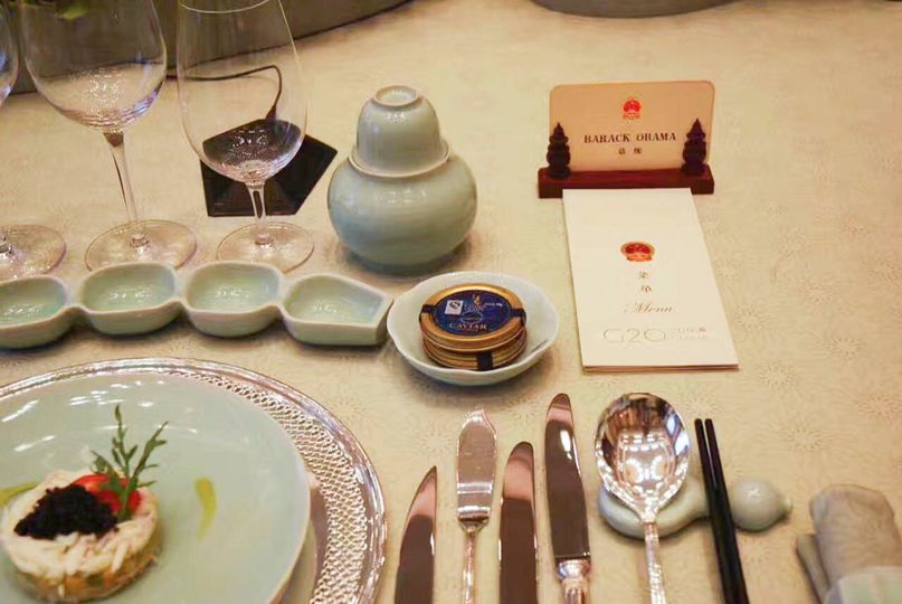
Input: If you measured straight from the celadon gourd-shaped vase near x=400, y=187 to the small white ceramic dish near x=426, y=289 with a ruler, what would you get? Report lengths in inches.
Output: 2.8 in
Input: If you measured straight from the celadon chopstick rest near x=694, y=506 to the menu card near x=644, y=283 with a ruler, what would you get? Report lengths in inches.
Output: 8.3 in
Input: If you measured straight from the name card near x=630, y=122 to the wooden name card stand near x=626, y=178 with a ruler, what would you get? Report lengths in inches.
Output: 1.7 in
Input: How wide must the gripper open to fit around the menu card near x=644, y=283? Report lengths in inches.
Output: 3.7 in
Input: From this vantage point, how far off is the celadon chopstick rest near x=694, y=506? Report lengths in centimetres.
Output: 77.5 cm
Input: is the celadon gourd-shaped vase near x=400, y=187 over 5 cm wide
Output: Yep
